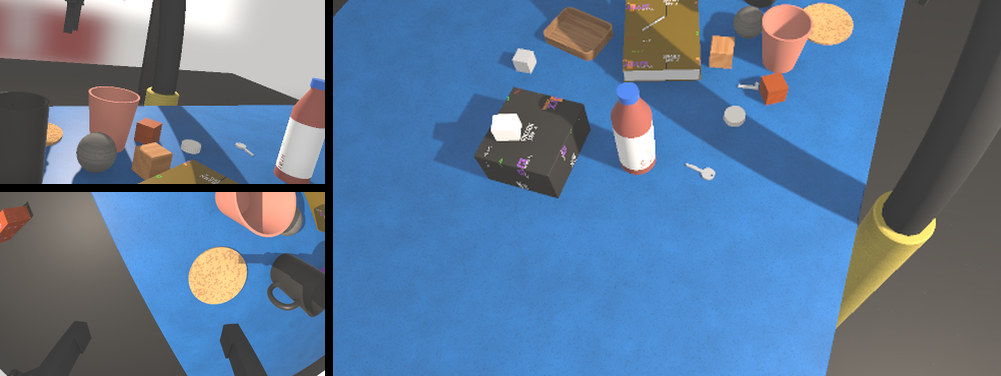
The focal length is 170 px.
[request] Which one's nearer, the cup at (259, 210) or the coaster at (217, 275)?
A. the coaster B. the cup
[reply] B. the cup
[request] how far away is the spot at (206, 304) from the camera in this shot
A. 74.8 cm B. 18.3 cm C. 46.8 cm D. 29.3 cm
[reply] D. 29.3 cm
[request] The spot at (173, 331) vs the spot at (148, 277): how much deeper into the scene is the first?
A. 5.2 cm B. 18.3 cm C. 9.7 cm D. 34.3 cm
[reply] A. 5.2 cm
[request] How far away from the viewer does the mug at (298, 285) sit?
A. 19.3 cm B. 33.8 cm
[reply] A. 19.3 cm
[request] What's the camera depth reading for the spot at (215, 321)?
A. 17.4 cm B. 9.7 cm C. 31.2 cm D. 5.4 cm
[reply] C. 31.2 cm
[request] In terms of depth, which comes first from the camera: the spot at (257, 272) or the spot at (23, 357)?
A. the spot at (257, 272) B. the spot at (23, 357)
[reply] A. the spot at (257, 272)
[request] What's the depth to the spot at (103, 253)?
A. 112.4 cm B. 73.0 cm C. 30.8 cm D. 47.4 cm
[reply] A. 112.4 cm
